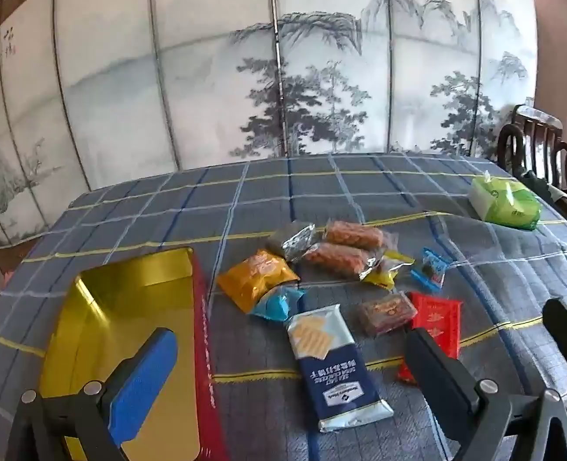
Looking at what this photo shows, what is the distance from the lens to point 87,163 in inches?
39.95

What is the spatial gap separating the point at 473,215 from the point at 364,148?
2.610 ft

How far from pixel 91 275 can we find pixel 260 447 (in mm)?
310

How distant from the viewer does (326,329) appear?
0.25 metres

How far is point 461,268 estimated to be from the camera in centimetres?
31.2

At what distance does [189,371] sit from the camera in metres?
0.24

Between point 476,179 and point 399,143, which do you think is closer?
point 476,179

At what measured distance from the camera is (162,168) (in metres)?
1.12

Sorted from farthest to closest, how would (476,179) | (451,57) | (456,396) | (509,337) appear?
1. (451,57)
2. (476,179)
3. (509,337)
4. (456,396)

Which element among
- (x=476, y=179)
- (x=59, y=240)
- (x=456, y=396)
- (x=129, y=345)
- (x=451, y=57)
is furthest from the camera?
(x=451, y=57)

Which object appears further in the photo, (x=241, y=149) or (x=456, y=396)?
(x=241, y=149)

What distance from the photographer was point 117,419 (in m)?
0.05

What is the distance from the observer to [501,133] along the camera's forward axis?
1050 millimetres

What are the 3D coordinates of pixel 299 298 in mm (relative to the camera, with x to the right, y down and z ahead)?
(20, 81, 315)

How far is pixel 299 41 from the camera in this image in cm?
87.1

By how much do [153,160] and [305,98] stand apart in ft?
2.33

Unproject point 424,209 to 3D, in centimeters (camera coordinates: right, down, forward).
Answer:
(27.2, -4.6, 47.1)

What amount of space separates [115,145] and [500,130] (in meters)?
1.97

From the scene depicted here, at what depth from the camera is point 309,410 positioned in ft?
0.64

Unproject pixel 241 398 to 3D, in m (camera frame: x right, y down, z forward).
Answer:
(-0.040, 0.155, 0.212)

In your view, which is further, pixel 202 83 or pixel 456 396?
pixel 202 83

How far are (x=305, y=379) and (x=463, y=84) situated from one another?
1427 millimetres

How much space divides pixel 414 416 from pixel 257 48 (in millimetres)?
1145
